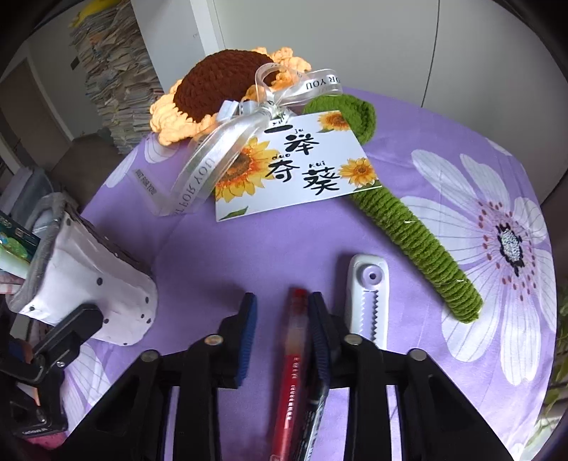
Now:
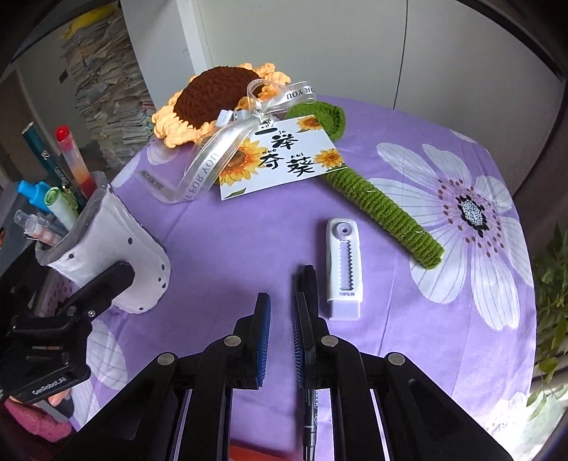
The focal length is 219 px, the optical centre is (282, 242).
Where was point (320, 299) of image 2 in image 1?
hidden
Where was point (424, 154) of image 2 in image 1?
[463, 168]
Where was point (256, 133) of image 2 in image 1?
[266, 131]
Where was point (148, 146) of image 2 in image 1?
[146, 140]
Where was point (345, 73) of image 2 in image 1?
[370, 64]
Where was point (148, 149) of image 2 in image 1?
[146, 143]
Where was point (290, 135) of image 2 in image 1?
[309, 136]
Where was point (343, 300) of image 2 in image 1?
hidden
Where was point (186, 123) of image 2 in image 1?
[186, 115]
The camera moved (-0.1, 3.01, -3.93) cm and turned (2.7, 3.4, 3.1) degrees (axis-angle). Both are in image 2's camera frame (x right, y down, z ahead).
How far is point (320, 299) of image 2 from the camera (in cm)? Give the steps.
Same point in image 1: hidden, so can't triangulate
Depth ≈ 14.6 cm
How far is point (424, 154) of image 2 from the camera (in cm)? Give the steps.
Same point in image 1: (463, 168)
Lens distortion: too large to triangulate
Depth ≈ 22.3 cm
